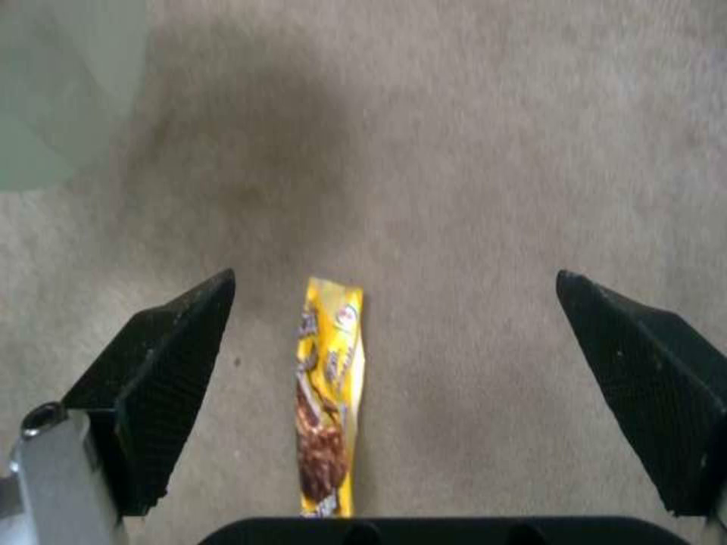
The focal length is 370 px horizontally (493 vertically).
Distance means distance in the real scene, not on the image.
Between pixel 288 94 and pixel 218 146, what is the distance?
100 mm

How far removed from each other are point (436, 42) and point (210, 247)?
0.357 metres

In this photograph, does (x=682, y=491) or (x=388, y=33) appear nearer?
(x=682, y=491)

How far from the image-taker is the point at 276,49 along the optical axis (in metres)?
0.487

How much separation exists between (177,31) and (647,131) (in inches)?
24.53

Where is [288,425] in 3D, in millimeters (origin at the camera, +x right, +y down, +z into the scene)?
(-74, 113, 360)

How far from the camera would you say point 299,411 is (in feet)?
1.131

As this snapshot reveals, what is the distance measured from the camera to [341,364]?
37.7 centimetres

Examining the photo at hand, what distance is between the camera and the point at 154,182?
0.426 m

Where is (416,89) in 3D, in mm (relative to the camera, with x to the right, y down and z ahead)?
(67, -176, 479)

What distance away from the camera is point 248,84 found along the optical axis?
47.0 cm

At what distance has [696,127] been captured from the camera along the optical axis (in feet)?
1.569

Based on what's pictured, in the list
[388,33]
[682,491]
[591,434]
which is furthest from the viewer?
[388,33]

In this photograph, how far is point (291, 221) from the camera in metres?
0.419

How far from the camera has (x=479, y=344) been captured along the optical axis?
0.388 m

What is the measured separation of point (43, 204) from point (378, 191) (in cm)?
38.0

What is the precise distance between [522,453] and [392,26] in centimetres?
42.9

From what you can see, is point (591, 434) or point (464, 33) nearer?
point (591, 434)

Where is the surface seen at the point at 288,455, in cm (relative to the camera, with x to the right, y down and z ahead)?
(-7.3, 13.2, 35.3)

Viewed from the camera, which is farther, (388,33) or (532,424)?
(388,33)

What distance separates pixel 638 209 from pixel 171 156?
21.97 inches

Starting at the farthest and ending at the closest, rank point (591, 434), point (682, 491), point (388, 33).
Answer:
point (388, 33), point (591, 434), point (682, 491)

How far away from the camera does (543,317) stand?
39.9 centimetres
